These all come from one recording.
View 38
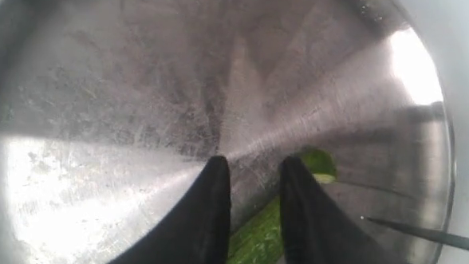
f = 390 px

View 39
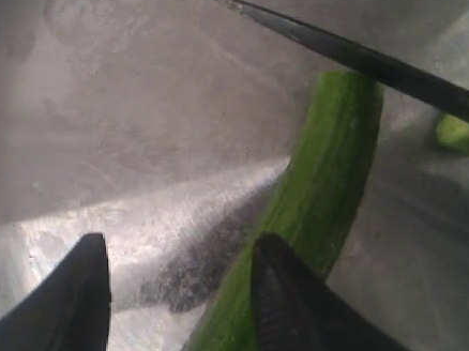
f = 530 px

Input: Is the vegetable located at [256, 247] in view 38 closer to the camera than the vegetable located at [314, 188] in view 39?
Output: No
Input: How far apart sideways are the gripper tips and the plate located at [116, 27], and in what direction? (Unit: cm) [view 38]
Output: Left: 7.1cm
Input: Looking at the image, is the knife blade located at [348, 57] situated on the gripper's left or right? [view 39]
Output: Right
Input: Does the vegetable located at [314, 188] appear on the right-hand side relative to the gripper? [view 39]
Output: Yes
